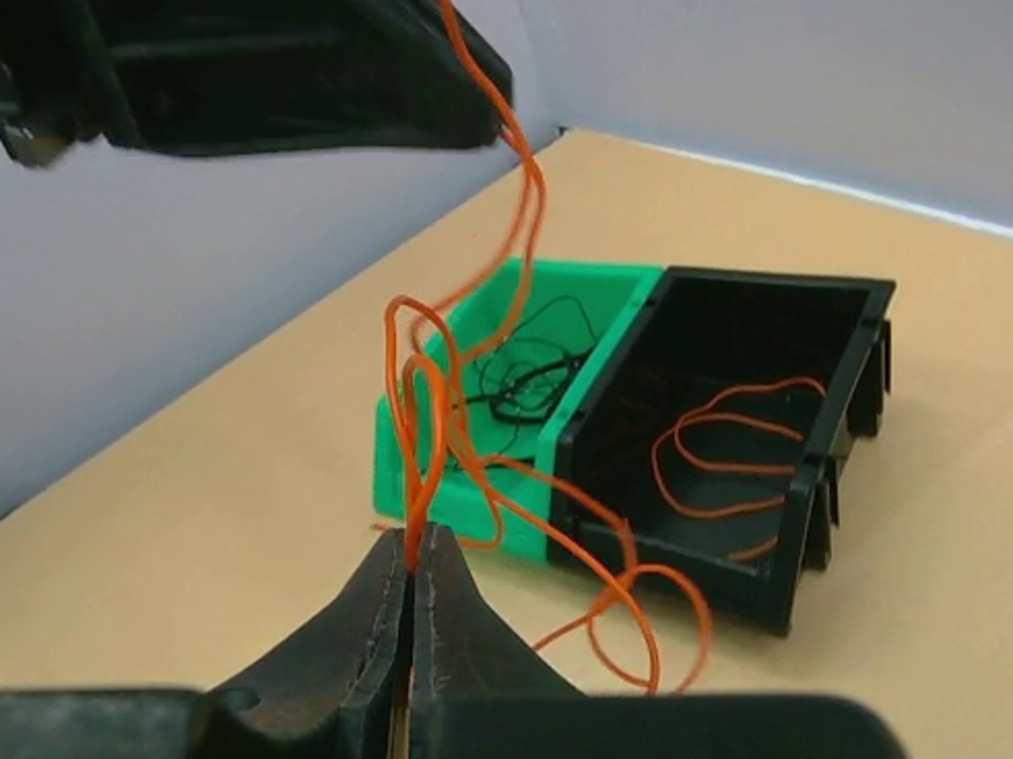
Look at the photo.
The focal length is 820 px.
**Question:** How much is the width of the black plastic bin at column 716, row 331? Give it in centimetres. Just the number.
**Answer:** 12.5

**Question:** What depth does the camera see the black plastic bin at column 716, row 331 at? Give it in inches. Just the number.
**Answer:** 18.4

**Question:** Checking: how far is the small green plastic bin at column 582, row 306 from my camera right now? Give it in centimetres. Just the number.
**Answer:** 50.4

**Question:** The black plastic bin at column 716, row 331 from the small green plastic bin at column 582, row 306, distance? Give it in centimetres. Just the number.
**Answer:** 8.3

